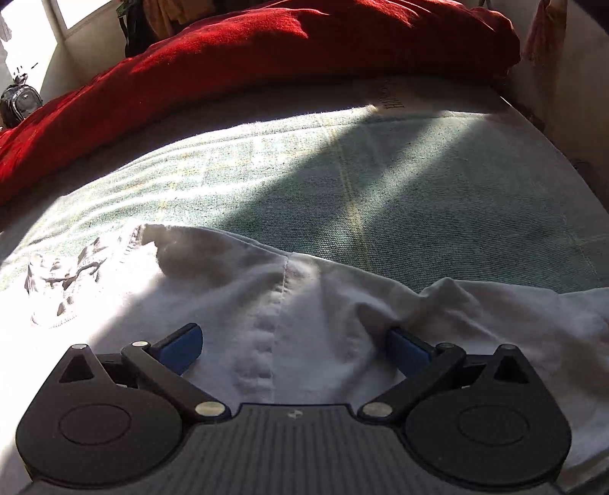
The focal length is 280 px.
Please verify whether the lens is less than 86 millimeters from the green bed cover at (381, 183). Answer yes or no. no
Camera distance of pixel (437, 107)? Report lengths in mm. I'd say 272 millimeters.
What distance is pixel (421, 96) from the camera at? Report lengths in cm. Pixel (421, 96) sits about 29.4 centimeters away.
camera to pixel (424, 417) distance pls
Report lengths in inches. Somewhere near 2.0 inches.
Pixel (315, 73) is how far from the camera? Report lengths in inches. 13.1 inches from the camera.
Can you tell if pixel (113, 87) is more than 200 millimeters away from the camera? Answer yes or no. yes
